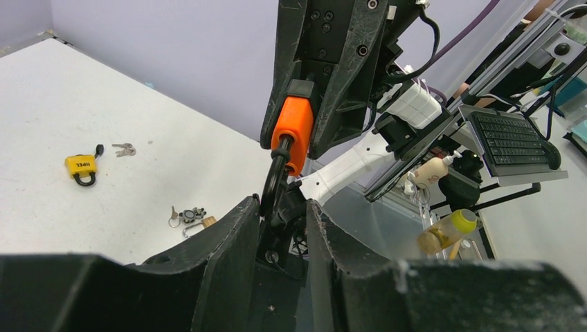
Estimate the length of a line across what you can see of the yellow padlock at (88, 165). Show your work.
Real size ≈ 5.8 cm
Edges: (84, 155), (95, 182)
Size in the image = √((95 − 84)² + (182 − 155)²) = 29 px
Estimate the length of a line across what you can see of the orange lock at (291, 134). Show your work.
Real size ≈ 2.1 cm
Edges: (273, 130), (309, 139)
Size in the image = √((309 − 273)² + (139 − 130)²) = 37 px
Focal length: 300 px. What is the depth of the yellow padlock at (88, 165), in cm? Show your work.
Depth = focal length × real size ÷ size in the image = 300 × 5.8 ÷ 29 = 60.0 cm
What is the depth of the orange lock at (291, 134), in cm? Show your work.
Depth = focal length × real size ÷ size in the image = 300 × 2.1 ÷ 37 = 17.0 cm
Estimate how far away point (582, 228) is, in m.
1.906
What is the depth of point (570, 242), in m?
1.935
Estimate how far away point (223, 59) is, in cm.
79.3
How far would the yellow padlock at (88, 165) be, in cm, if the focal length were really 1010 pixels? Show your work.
Depth = focal length × real size ÷ size in the image = 1010 × 5.8 ÷ 29 = 202.0 cm
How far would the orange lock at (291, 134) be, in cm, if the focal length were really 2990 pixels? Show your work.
Depth = focal length × real size ÷ size in the image = 2990 × 2.1 ÷ 37 = 169.7 cm
